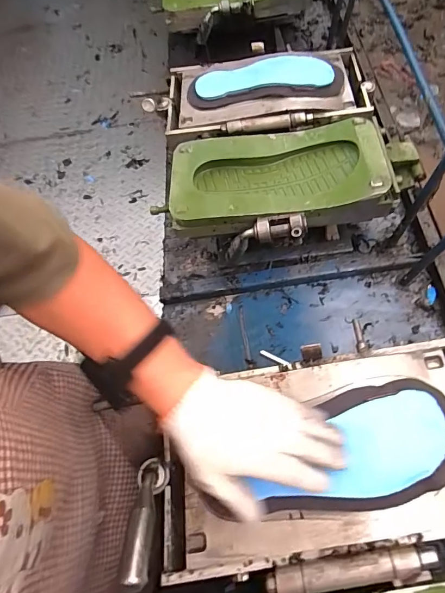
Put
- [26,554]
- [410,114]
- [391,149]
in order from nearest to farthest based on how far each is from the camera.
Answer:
1. [26,554]
2. [391,149]
3. [410,114]

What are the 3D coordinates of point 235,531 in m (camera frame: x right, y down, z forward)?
(0.019, 0.232, 0.429)

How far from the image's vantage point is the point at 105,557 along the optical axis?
1.706 ft

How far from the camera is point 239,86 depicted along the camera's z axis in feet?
2.165

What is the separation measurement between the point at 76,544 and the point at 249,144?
22.36 inches

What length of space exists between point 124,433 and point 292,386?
280 millimetres

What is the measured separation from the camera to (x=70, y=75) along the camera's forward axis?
84.65 inches

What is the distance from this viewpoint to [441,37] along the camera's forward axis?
949 mm

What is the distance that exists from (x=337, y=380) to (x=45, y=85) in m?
2.420

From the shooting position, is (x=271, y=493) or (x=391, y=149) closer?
(x=271, y=493)

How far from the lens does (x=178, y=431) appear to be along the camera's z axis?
1.263ft

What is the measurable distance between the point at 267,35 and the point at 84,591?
3.926ft

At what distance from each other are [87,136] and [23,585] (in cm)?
199.7

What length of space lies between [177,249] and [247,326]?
21.5 cm

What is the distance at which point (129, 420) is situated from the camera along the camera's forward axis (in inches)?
24.84

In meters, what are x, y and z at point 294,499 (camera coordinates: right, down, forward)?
(0.079, 0.201, 0.418)

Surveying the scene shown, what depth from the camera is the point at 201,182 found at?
25.63 inches

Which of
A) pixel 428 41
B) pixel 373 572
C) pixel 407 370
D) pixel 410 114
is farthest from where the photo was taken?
pixel 428 41

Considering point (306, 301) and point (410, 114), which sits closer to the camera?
point (306, 301)

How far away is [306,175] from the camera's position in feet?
2.006

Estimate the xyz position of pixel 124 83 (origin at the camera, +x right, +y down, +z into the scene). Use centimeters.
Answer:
(-54.9, -123.5, 210.9)

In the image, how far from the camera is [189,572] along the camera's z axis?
1.413ft

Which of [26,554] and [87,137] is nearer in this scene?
[26,554]
